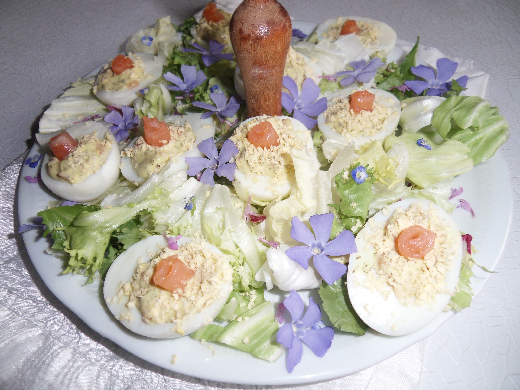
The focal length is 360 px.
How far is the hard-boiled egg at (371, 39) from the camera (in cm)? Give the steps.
Edge pixels: (319, 24), (394, 46)
Real size ≈ 5.6 cm
Size in the image = √((394 − 319)² + (46 − 24)²) = 78 px
Depth = focal length × real size / size in the image = 360 × 5.6 / 78 = 25.8 cm
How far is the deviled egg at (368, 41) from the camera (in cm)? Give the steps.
Edge pixels: (321, 22), (395, 44)
Real size ≈ 5.5 cm
Size in the image = √((395 − 321)² + (44 − 22)²) = 77 px
Depth = focal length × real size / size in the image = 360 × 5.5 / 77 = 25.7 cm
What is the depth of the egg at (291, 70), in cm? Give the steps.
Edge pixels: (235, 88), (311, 61)
Real size ≈ 5.3 cm
Size in the image = √((311 − 235)² + (88 − 61)²) = 81 px
Depth = focal length × real size / size in the image = 360 × 5.3 / 81 = 23.6 cm
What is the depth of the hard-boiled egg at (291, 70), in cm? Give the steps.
Edge pixels: (235, 89), (312, 61)
Real size ≈ 5.3 cm
Size in the image = √((312 − 235)² + (89 − 61)²) = 82 px
Depth = focal length × real size / size in the image = 360 × 5.3 / 82 = 23.3 cm
